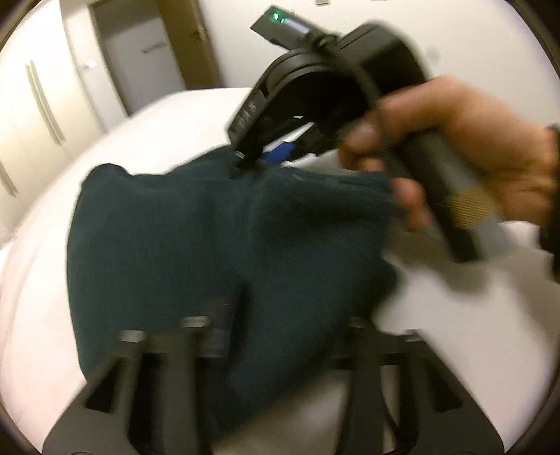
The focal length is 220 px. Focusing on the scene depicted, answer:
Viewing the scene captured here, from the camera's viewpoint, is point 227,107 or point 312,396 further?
point 227,107

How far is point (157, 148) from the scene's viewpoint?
340mm

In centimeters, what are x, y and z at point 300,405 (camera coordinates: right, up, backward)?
(1.2, -8.3, -7.6)

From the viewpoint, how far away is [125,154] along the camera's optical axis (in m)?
0.396

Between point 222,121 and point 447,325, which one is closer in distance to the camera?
point 447,325

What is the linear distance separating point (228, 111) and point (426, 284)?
0.431 m

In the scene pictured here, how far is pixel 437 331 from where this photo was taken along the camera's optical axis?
84 millimetres

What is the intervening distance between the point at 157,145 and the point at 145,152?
28 mm

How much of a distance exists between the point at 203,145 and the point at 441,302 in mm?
327

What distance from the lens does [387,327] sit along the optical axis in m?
0.094

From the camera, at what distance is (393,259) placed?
119mm

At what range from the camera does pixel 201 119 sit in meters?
0.388

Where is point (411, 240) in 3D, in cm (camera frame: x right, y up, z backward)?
(9.2, -0.7, -12.5)

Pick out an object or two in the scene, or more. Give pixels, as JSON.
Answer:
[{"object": "dark cloth", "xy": [196, 238]}]

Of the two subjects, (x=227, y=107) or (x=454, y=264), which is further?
(x=227, y=107)

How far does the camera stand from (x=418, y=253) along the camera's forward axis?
0.118 m

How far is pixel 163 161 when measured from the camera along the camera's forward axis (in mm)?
289

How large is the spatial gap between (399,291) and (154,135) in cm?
53.7
